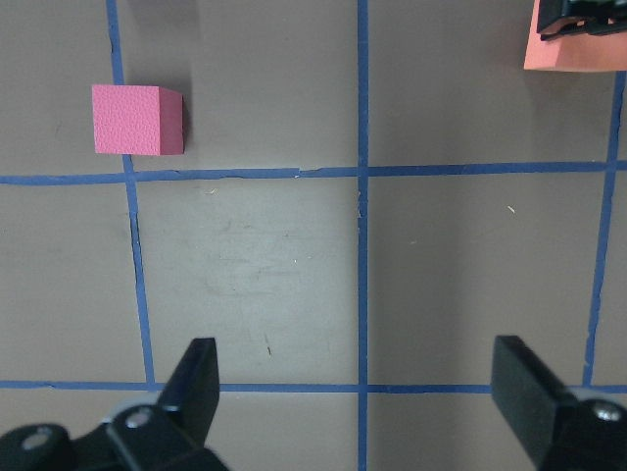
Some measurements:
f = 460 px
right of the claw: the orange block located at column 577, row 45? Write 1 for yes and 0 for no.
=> 1
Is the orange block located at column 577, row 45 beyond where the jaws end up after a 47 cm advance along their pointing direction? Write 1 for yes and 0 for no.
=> 0
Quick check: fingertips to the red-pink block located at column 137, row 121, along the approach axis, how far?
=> 26.1 cm
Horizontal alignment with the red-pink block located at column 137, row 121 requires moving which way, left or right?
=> Left
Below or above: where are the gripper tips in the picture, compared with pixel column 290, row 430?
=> Above
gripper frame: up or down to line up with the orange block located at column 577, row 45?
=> Up
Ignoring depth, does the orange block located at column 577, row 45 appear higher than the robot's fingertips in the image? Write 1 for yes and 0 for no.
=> 1
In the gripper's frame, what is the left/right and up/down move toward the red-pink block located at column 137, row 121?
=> 17.9 cm to the left / 8.5 cm up
